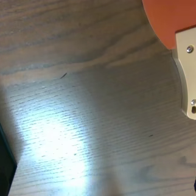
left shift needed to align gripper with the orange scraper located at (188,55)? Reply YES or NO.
NO
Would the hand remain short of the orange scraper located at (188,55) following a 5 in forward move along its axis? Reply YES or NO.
YES
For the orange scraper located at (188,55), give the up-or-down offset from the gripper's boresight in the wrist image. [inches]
up by 1.2
